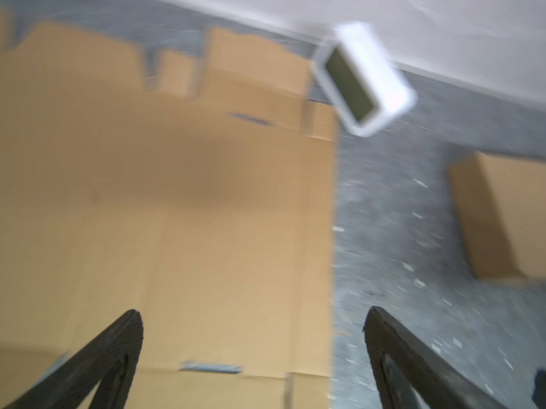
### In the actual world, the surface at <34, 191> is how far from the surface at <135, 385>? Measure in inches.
7.9 in.

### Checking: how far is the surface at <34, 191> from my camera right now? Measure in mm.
210 mm.

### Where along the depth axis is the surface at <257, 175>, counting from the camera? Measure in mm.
291 mm.

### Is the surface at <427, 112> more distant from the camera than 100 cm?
No.

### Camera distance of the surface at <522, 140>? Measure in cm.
49.7 cm.

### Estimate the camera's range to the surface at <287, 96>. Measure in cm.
33.4 cm.

